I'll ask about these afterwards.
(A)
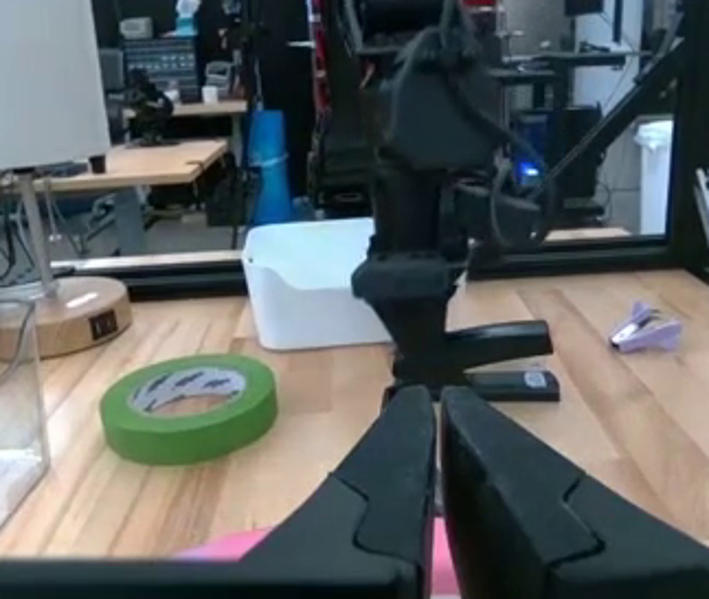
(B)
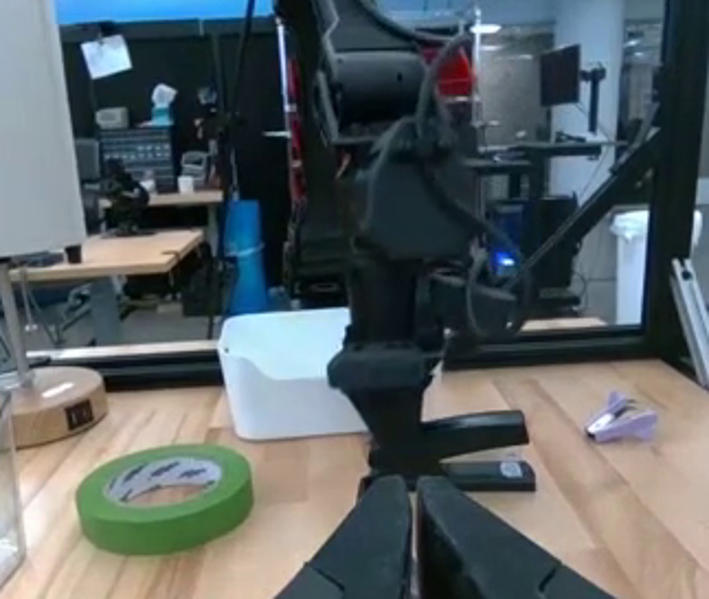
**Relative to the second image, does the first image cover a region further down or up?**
down

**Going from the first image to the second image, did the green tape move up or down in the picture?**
down

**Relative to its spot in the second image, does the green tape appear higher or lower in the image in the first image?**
higher

